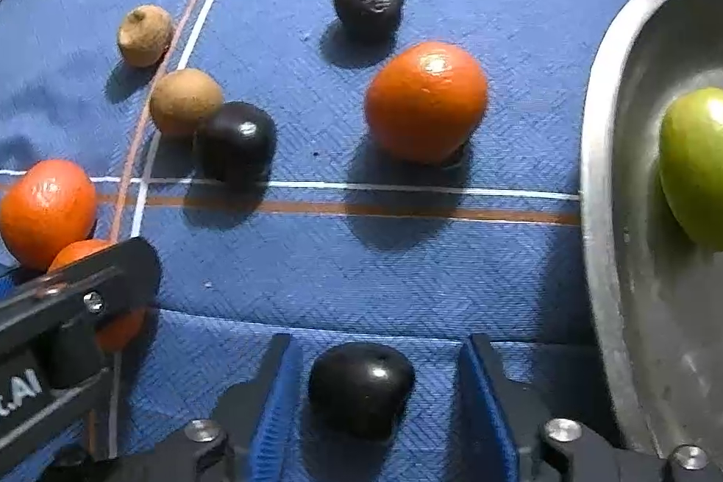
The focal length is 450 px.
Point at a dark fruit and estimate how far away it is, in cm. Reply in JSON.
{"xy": [360, 383], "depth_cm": 10.7}
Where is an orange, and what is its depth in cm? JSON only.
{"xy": [429, 97], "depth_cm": 11.4}
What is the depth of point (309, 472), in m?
0.119
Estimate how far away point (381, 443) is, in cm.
12.0
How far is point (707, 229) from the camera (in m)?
0.109
